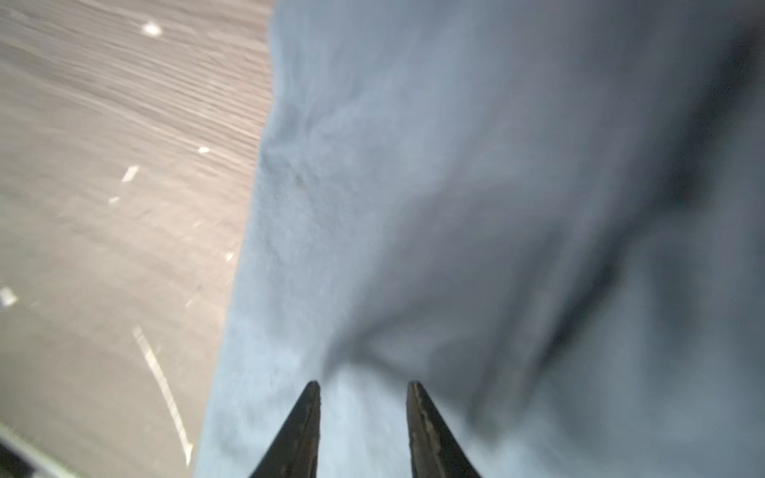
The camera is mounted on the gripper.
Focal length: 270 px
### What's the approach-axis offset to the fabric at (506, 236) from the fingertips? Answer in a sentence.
Counting only the direction the gripper points, the fabric at (506, 236) is ahead of the jaw tips by 0.7 inches.

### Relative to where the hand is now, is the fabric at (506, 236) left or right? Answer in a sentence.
Horizontally, the fabric at (506, 236) is offset from the gripper to the right.

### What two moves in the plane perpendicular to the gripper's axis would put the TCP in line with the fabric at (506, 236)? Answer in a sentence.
To center the fabric at (506, 236) on the tool axis, the gripper moves 1.9 inches right and 1.9 inches up.

